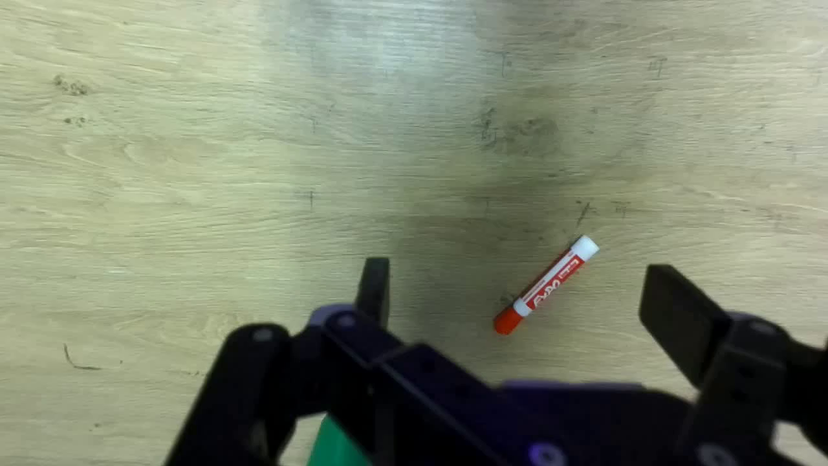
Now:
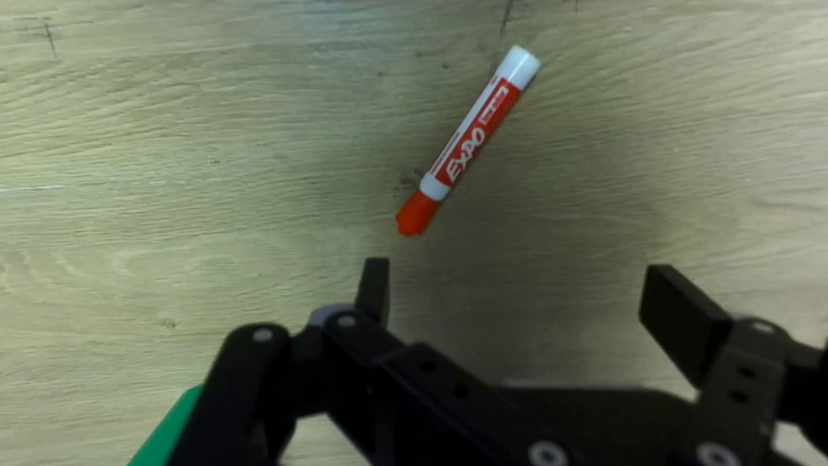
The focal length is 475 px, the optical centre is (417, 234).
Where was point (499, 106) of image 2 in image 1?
[571, 269]
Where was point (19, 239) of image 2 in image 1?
[254, 307]
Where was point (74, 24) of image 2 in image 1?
[327, 193]
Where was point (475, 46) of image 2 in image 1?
[560, 230]
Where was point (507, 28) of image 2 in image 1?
[581, 222]
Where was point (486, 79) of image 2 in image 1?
[565, 250]
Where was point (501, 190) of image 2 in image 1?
[562, 311]
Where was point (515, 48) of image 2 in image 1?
[584, 236]
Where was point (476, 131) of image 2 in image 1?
[555, 281]
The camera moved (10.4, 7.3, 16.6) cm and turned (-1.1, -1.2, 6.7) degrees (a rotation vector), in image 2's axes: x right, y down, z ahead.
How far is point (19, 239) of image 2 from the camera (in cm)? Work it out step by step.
In image 1: (254, 307)
Lens distortion: small
Without the rotation = (254, 307) rotated by (1.1, 1.2, -6.7) degrees = (274, 315)
Disparity in x = 274 - 19 = 255 px
Pixels from centre = 274 - 417 = -143 px
Depth = (focal length × move right - pixels from centre × move ahead) / disparity = (475 × 10.4 - (-143) × 16.6) / 255 = (4940 - (-2373.8)) / 255 = 7313.8 / 255 = 28.7 cm
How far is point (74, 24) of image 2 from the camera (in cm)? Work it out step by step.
In image 1: (327, 193)
Lens distortion: small
Without the rotation = (327, 193) rotated by (1.1, 1.2, -6.7) degrees = (332, 194)
Disparity in x = 332 - 74 = 258 px
Pixels from centre = 332 - 417 = -85 px
Depth = (focal length × move right - pixels from centre × move ahead) / disparity = (475 × 10.4 - (-85) × 16.6) / 258 = (4940 - (-1411)) / 258 = 6351 / 258 = 24.6 cm
